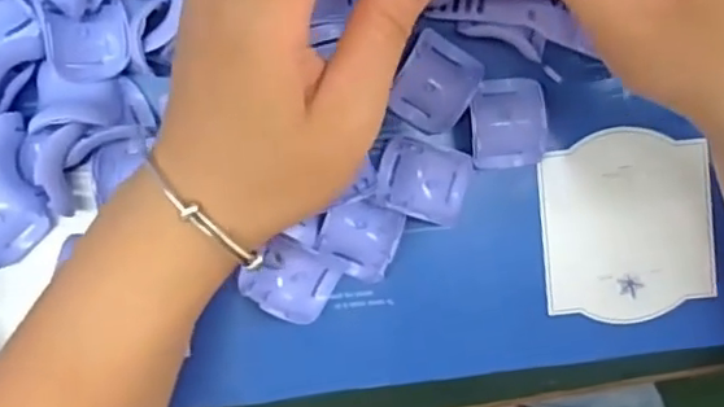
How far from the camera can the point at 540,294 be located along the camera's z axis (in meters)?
0.329

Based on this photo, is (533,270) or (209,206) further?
(533,270)

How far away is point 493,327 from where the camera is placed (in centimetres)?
33.3

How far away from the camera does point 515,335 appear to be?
1.092 feet

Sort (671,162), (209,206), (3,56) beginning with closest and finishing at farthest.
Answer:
(209,206) → (3,56) → (671,162)

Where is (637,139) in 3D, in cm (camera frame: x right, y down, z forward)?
(12.1, -2.8, 32.3)

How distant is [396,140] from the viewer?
316 mm

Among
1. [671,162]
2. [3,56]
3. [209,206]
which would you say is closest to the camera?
[209,206]

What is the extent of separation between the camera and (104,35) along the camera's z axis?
299mm

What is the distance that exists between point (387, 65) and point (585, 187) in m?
0.139

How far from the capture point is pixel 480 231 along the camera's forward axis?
0.332 m

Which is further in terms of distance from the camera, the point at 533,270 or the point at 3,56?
the point at 533,270

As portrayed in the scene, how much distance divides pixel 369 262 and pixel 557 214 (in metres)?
0.085

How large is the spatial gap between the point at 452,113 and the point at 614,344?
126 millimetres

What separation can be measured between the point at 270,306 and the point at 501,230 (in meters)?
0.104

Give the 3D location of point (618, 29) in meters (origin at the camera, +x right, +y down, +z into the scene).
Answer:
(0.077, -0.052, 0.221)

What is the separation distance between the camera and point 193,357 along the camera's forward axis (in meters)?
0.321

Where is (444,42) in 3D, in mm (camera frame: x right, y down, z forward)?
(35, -68, 315)

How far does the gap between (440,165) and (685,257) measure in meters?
0.120

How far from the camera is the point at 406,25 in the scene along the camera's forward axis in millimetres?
224

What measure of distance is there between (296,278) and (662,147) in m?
0.167

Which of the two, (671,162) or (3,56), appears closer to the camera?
(3,56)

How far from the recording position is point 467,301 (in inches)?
13.16
